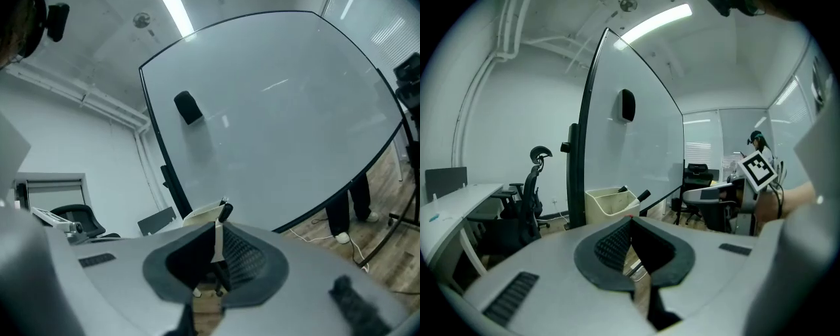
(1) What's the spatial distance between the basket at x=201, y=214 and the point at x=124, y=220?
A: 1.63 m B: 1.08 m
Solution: A
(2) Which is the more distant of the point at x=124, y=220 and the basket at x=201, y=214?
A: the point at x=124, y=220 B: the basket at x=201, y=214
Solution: A
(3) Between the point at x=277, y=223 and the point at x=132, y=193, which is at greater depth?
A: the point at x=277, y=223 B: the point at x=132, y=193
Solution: B
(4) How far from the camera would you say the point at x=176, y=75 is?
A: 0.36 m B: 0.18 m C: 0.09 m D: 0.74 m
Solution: A
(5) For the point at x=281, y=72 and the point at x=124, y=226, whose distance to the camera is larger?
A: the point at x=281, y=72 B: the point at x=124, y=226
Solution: B
